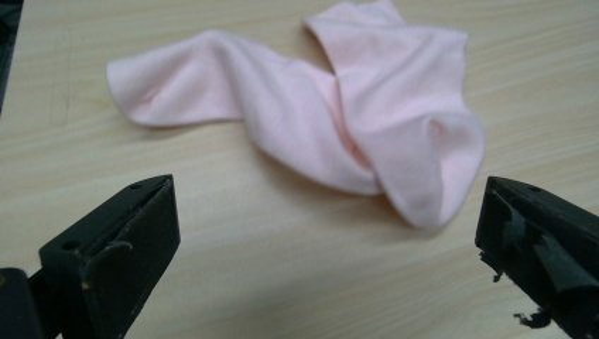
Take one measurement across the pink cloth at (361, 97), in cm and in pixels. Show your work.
True size ≈ 16.9 cm
Edges: (195, 36), (484, 143)
Apparent size = √((484 - 195)² + (143 - 36)²) = 308 px
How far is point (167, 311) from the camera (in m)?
0.13
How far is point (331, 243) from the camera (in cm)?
14.6
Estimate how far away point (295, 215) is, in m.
0.15
